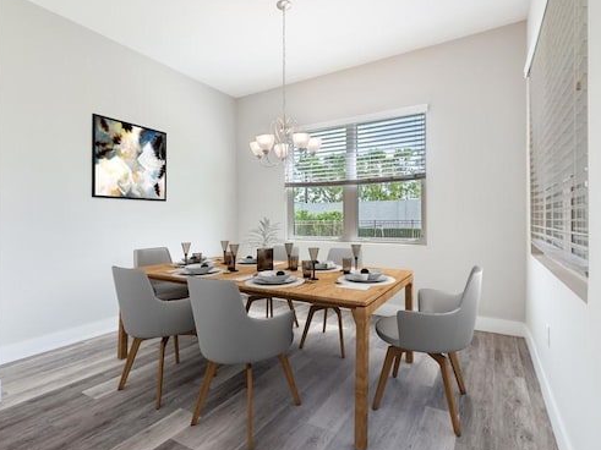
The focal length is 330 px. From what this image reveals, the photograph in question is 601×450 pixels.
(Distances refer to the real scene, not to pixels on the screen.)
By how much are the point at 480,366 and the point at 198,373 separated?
2092mm

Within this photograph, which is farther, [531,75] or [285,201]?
[285,201]

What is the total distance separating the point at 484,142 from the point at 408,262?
1.42m

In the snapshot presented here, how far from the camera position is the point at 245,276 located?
2.25m

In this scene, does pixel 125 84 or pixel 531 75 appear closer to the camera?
pixel 531 75

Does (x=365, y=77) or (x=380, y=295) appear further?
(x=365, y=77)

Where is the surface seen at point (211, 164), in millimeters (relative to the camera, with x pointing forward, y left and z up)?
(4550, 1237, 836)

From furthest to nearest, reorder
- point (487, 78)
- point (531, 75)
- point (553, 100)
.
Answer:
point (487, 78)
point (531, 75)
point (553, 100)

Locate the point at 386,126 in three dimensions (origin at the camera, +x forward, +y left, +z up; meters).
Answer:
(3.85, -0.99, 1.14)

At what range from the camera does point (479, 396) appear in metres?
2.05

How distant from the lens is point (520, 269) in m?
3.11

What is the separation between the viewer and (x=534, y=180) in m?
2.68

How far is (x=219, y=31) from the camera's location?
3.22 m

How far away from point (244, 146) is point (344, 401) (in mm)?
3844

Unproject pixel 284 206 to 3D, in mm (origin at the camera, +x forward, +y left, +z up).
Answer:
(4578, 223, 262)

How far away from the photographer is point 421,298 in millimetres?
2266

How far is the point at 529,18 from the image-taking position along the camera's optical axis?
9.43ft

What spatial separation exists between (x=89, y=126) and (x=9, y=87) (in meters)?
0.64

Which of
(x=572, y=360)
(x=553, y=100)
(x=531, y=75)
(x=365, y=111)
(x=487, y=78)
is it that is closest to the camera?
(x=572, y=360)

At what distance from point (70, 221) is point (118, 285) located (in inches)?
57.6

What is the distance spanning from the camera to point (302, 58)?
374 cm

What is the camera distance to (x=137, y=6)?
2.84 metres

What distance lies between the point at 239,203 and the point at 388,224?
2.27 m
